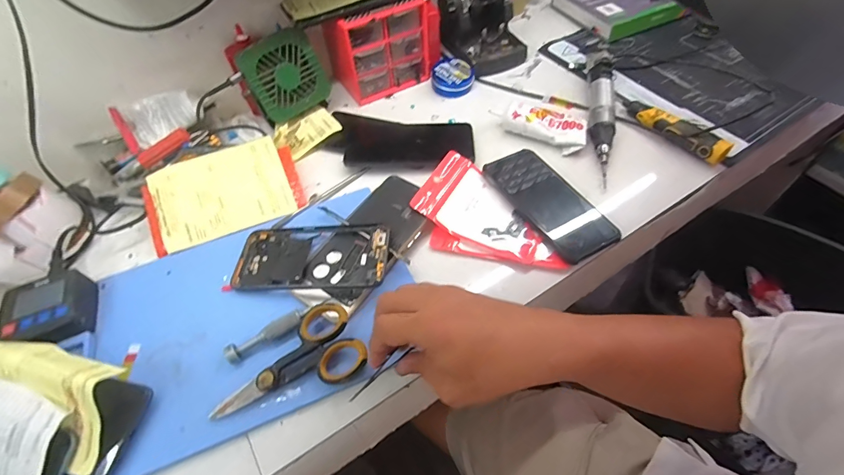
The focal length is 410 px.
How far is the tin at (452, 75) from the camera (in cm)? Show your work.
Edges: (431, 76), (475, 76)
Real size parallel to the image plane: about 6.6 cm
Size in pixels = 475 - 431 = 44 px
Distance = focal length * real size / size in pixels = 410 * 6.6 / 44 = 61.5 cm
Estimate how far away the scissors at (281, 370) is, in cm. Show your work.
Edges: (329, 301), (215, 420)
Real size parallel to the image plane: about 14.8 cm
Size in pixels = sqrt((329 - 215)^2 + (420 - 301)^2) = 165 px
Distance = focal length * real size / size in pixels = 410 * 14.8 / 165 = 36.8 cm
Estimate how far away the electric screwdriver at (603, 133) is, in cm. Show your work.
Edges: (603, 62), (602, 188)
Real size parallel to the image plane: about 16.6 cm
Size in pixels = sqrt((603 - 602)^2 + (188 - 62)^2) = 126 px
Distance = focal length * real size / size in pixels = 410 * 16.6 / 126 = 54.0 cm
